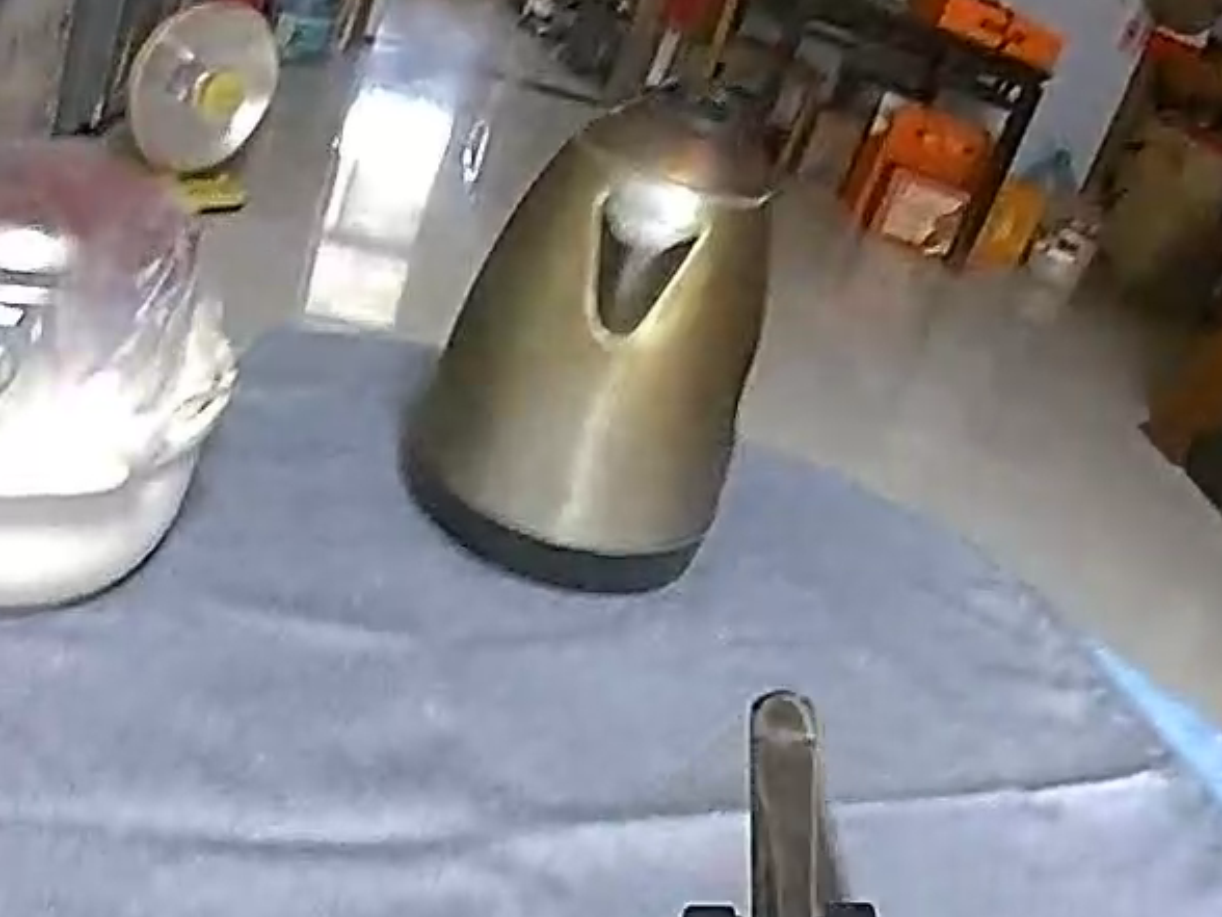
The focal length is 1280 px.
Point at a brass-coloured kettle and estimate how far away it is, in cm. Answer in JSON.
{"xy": [568, 439], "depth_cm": 57.5}
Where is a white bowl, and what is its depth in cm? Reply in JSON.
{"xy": [3, 552], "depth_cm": 42.3}
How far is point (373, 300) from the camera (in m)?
2.35
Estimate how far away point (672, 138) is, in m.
0.55
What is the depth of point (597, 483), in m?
0.59
